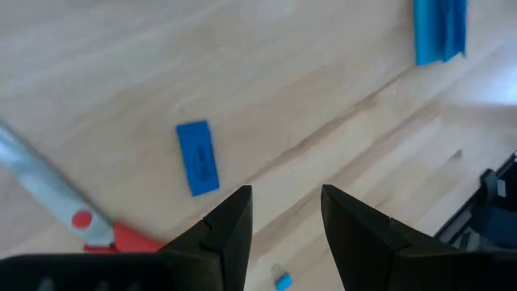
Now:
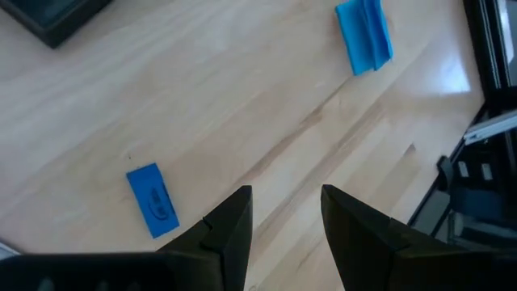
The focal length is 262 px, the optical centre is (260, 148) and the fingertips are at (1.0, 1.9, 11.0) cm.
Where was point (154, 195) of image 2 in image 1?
[200, 153]
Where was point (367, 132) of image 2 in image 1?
[417, 129]
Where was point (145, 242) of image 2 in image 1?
[184, 198]
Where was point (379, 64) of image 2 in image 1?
[448, 56]
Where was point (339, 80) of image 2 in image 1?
[401, 67]
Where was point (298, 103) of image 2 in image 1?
[354, 85]
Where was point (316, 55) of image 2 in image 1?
[382, 36]
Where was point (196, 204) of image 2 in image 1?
[238, 171]
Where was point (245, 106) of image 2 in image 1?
[301, 78]
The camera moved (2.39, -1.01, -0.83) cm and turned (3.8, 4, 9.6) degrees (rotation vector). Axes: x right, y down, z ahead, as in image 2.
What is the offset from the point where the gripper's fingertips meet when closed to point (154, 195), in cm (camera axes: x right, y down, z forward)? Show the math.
Same point in image 1: (200, 153)
Lens distortion: small
With the camera's turn undone = (200, 153) rotated by (-3.8, -4, -9.6) degrees = (183, 182)
Shift in x = 183 − 154 = 29 px
Pixels from centre = 183 − 260 = -77 px
Depth = (focal length × move right − pixels from centre × move ahead) ÷ shift = (262 × 2.39 − (-77) × (-0.83)) ÷ 29 = (626.18 − 63.91) ÷ 29 = 562.27 ÷ 29 = 19.4 cm
Right of the camera = (x − centre x) × depth ÷ focal length = (154 − 260) × 19.4 ÷ 262 = -7.8 cm
Down from the camera = (y − centre y) × depth ÷ focal length = (195 − 148) × 19.4 ÷ 262 = 3.5 cm
Offset = (right, down, depth) − fingertips = (-7.8, 3.5, 19.4) − (1.0, 1.9, 11.0) = (-8.8, 1.6, 8.4) cm
Between the fingers? no
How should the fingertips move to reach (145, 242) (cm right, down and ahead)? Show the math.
Same point in image 1: (184, 198)
Lens distortion: small
With the camera's turn undone = (184, 198) rotated by (-3.8, -4, -9.6) degrees = (174, 232)
Shift in x = 174 − 145 = 29 px
Pixels from centre = 174 − 260 = -86 px
Depth = (focal length × move right − pixels from centre × move ahead) ÷ shift = (262 × 2.39 − (-86) × (-0.83)) ÷ 29 = (626.18 − 71.38) ÷ 29 = 554.8 ÷ 29 = 19.1 cm
Right of the camera = (x − centre x) × depth ÷ focal length = (145 − 260) × 19.1 ÷ 262 = -8.4 cm
Down from the camera = (y − centre y) × depth ÷ focal length = (242 − 148) × 19.1 ÷ 262 = 6.9 cm
Offset = (right, down, depth) − fingertips = (-8.4, 6.9, 19.1) − (1.0, 1.9, 11.0) = (-9.4, 5.0, 8.1) cm
Between the fingers? no
